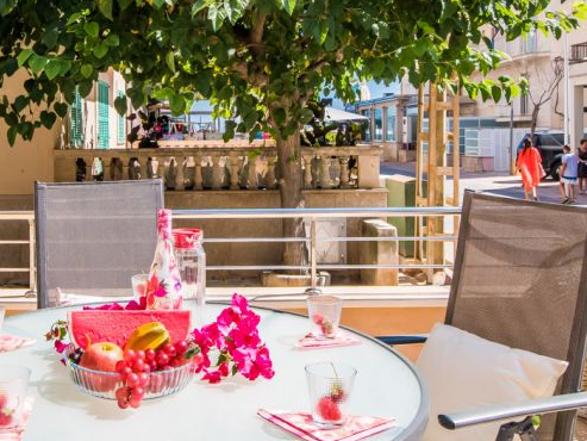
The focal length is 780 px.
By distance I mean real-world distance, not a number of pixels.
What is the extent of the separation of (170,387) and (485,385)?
3.04 ft

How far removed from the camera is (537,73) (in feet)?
99.3

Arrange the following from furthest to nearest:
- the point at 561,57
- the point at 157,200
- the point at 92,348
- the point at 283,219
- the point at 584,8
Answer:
the point at 561,57 > the point at 283,219 > the point at 584,8 > the point at 157,200 > the point at 92,348

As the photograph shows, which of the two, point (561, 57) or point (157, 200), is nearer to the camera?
point (157, 200)

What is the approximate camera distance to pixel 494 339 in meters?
2.42

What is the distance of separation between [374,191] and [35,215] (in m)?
5.22

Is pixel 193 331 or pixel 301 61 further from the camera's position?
pixel 301 61

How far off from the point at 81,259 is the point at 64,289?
0.12 meters

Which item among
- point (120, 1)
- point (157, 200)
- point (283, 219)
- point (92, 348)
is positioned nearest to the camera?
point (92, 348)

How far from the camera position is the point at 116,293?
285 cm

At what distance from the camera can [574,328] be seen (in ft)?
7.08

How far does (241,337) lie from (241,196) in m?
5.71

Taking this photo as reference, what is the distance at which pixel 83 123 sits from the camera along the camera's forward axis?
9603 millimetres

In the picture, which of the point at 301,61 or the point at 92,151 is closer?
the point at 301,61

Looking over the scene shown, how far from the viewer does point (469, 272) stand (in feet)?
8.39

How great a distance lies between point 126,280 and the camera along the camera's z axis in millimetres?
2864

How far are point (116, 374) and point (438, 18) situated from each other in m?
3.57

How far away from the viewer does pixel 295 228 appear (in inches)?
262

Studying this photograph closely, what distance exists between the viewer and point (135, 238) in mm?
2887

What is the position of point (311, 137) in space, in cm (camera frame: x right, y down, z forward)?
(17, -87, 808)

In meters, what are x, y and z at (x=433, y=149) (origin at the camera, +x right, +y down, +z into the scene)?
(1.15, -0.61, 6.67)

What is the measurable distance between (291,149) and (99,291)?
3.47 m

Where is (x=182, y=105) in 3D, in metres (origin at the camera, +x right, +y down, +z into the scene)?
(-0.81, -0.84, 5.60)
